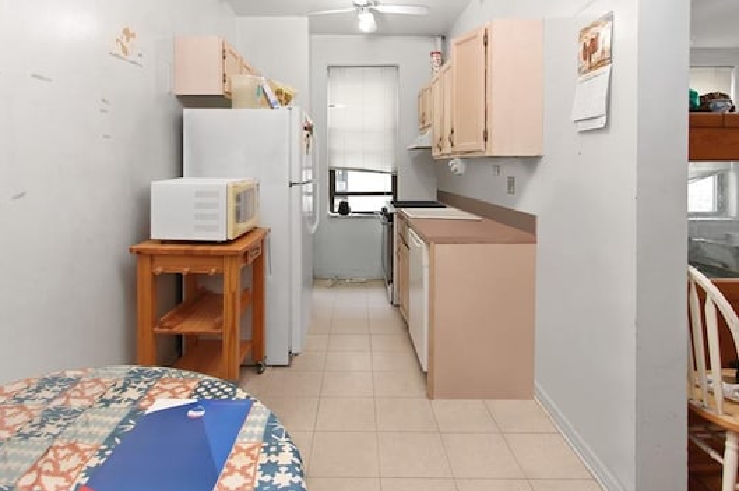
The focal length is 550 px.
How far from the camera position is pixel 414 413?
9.60 ft

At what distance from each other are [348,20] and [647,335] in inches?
172

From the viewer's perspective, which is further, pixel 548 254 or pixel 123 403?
pixel 548 254

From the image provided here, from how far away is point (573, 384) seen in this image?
2.59m

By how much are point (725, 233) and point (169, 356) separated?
3.14m

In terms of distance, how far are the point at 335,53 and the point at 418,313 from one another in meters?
3.75

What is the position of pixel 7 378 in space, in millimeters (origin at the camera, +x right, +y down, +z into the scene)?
(-1214, 448, 1789)

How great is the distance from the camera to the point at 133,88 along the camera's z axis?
9.05ft

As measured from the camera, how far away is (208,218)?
8.58 ft

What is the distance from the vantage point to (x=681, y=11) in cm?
193

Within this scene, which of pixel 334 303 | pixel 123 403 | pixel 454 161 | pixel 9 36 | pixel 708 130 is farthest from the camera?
pixel 334 303

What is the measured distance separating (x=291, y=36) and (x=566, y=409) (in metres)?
4.14

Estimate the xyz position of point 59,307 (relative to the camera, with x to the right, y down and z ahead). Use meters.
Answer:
(-1.22, 0.25, 2.11)

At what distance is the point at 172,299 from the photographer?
3347 millimetres

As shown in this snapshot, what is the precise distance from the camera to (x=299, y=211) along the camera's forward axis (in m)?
3.57

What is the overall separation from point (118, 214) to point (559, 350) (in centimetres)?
226

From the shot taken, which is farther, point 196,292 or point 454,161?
point 454,161

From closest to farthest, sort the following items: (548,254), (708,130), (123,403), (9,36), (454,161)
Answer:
1. (123,403)
2. (9,36)
3. (708,130)
4. (548,254)
5. (454,161)

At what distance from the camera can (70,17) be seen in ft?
6.89

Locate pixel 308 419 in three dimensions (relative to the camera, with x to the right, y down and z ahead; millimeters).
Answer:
(-318, 888, 2818)

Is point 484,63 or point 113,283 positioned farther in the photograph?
point 484,63

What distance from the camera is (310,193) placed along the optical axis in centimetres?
415

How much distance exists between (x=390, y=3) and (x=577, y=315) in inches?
136
